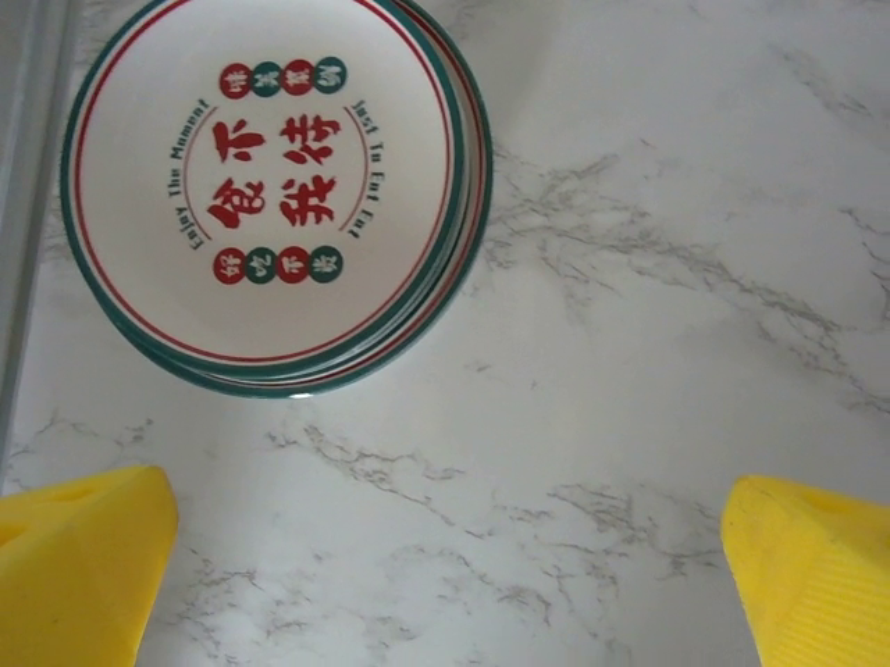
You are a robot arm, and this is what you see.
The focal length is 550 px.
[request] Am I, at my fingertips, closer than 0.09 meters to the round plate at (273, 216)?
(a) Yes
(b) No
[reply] b
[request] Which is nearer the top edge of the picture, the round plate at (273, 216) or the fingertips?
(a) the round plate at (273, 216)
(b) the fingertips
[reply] a
